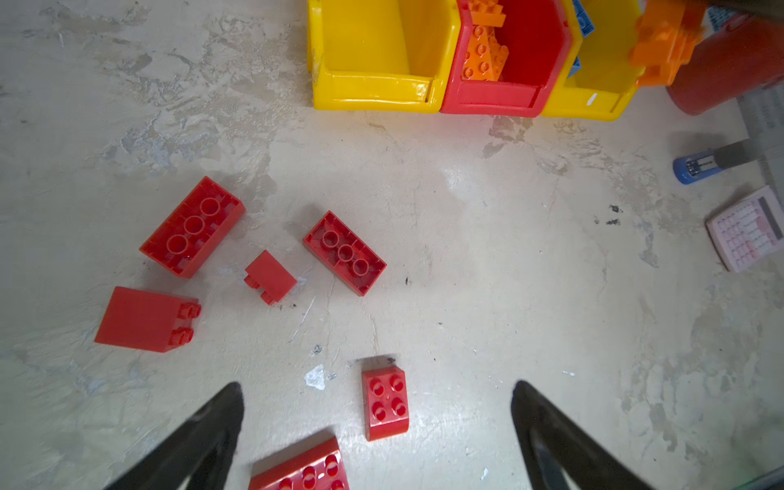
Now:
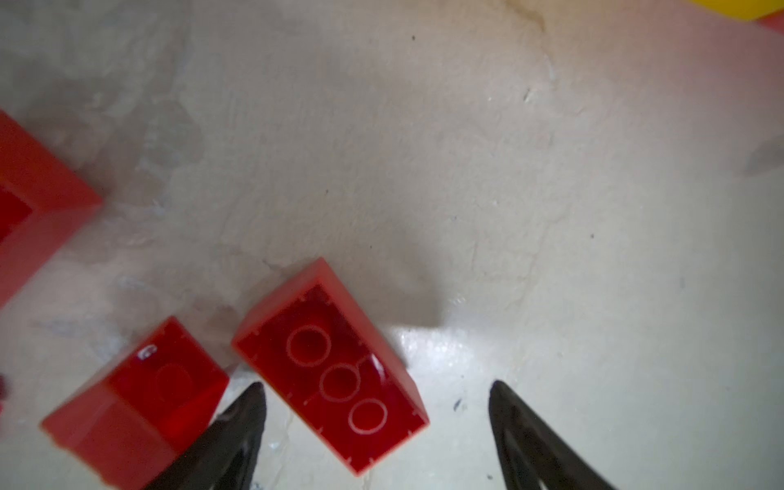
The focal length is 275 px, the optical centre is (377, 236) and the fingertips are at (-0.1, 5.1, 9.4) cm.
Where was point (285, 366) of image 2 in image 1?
[322, 248]
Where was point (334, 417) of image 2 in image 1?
[346, 268]
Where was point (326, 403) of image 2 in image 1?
[342, 262]
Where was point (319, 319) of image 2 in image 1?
[333, 227]
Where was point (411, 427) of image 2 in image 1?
[380, 268]
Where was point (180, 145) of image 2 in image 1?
[268, 188]
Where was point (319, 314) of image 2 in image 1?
[332, 226]
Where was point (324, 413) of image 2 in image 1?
[341, 267]
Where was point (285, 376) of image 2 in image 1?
[323, 252]
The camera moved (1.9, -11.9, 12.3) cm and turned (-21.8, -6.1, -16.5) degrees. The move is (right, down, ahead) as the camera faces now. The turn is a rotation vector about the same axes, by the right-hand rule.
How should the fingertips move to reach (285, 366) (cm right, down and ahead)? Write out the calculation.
In image 1: (322, 248)
Lens distortion: small
Without the rotation = (322, 248) rotated by (21.8, 6.1, 16.5) degrees = (364, 129)
Parallax in y = 129 − 366 = -237 px
Pixels from centre = 129 − 236 = -107 px
Depth = (focal length × move down − pixels from centre × move ahead) / parallax = (275 × (-11.9) − (-107) × 12.3) / (-237) = (-3272.5 − (-1316.1)) / (-237) = -1956.4 / (-237) = 8.3 cm
Right of the camera ≈ -2.7 cm
Down from the camera ≈ 3.6 cm
Offset = (right, down, depth) − fingertips = (-2.7, 3.6, 8.3) − (-0.1, 5.1, 9.4) = (-2.6, -1.5, -1.1) cm
Would the fingertips close on that exact spot? no
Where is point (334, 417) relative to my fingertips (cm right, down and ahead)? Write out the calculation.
In image 1: (346, 268)
Lens distortion: small
Without the rotation = (346, 268) rotated by (21.8, 6.1, 16.5) degrees = (382, 157)
Parallax in y = 157 − 417 = -260 px
Pixels from centre = 157 − 236 = -79 px
Depth = (focal length × move down − pixels from centre × move ahead) / parallax = (275 × (-11.9) − (-79) × 12.3) / (-260) = (-3272.5 − (-971.7)) / (-260) = -2300.8 / (-260) = 8.8 cm
Right of the camera ≈ -1.4 cm
Down from the camera ≈ 5.5 cm
Offset = (right, down, depth) − fingertips = (-1.4, 5.5, 8.8) − (-0.1, 5.1, 9.4) = (-1.3, 0.4, -0.6) cm
Would the fingertips close on that exact spot? yes
